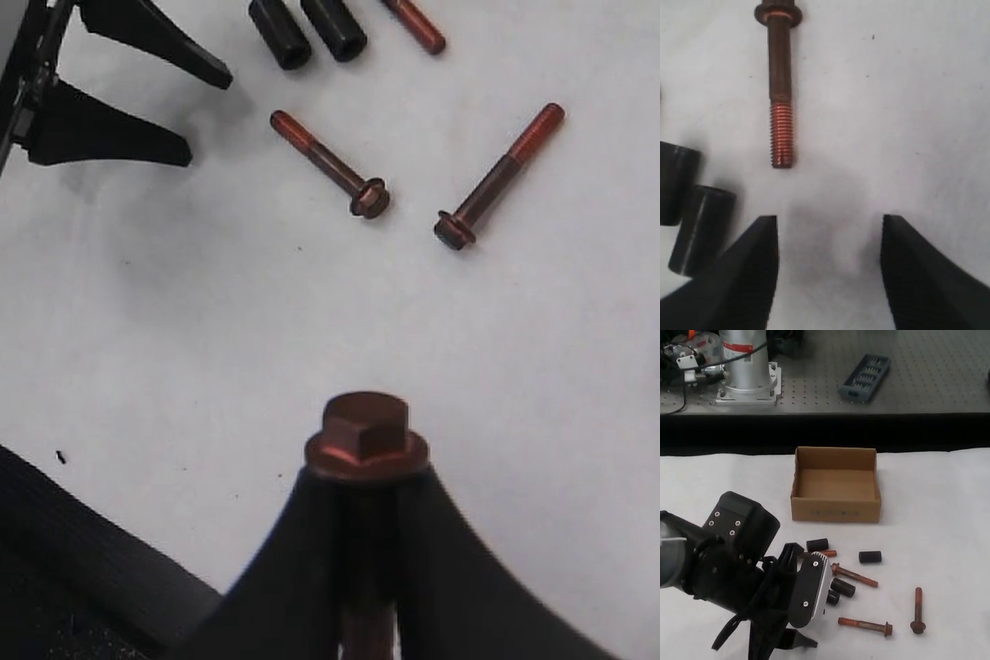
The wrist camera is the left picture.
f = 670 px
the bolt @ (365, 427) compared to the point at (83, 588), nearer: The bolt @ (365, 427).
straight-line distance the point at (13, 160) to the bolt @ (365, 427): 35 cm.
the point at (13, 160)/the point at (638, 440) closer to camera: The point at (638, 440).
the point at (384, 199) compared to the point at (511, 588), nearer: The point at (511, 588).
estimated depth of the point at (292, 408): 32 cm.
